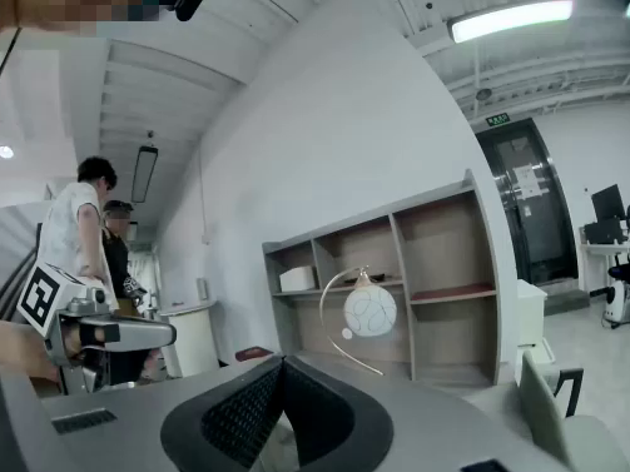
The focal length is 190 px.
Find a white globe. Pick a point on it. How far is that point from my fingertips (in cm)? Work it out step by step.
Where the fingertips would meet: pixel (278, 348), depth ≈ 10.7 cm
White globe: pixel (371, 311), depth ≈ 41.7 cm
Ahead = object depth - fingertip depth = 41.7 - 10.7 = 31.0 cm
Right of the fingertips ≈ 19.7 cm
Down from the fingertips ≈ 6.9 cm
Straight-line distance = √(ahead² + right² + down²) = √(31.0² + 19.7² + 6.9²) = 37.4 cm
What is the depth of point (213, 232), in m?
1.683
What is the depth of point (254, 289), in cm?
128.0
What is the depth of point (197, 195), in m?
1.957
